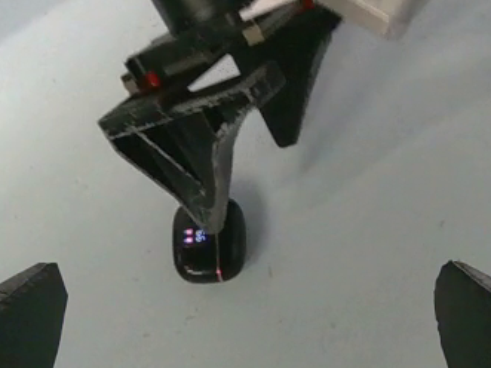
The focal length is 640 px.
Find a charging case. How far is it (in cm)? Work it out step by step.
Pixel: (211, 247)
Edge pixels: (172, 241), (245, 241)
Span in the image = 245 - 172 = 73 px
Physical span ≈ 4.4 cm
Distance = focal length * physical span / span in the image = 640 * 4.4 / 73 = 38.6 cm
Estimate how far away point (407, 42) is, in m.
0.43
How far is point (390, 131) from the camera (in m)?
0.41
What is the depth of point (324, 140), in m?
0.42
